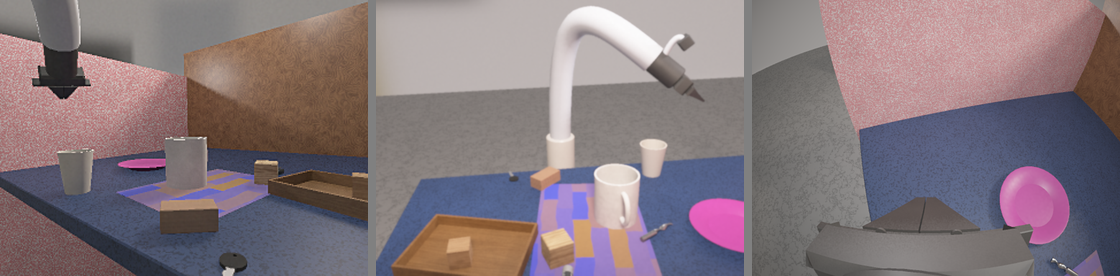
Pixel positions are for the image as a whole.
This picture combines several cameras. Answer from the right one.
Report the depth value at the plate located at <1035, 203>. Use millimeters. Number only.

314

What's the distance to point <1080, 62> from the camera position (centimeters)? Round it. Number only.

52

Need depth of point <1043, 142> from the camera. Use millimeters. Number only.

430

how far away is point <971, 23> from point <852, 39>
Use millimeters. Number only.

239

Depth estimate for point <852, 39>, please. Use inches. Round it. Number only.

10

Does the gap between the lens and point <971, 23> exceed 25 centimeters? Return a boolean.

true

